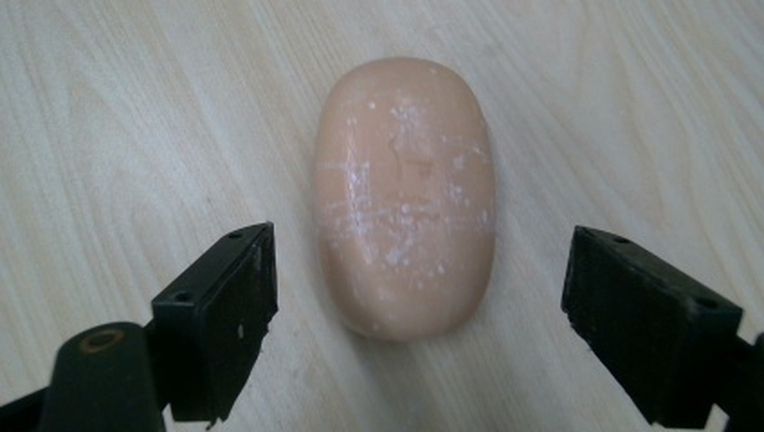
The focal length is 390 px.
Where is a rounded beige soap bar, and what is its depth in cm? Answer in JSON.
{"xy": [404, 164], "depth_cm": 11.9}
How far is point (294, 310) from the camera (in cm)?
13.9
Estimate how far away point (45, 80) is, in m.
0.144
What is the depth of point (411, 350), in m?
0.138
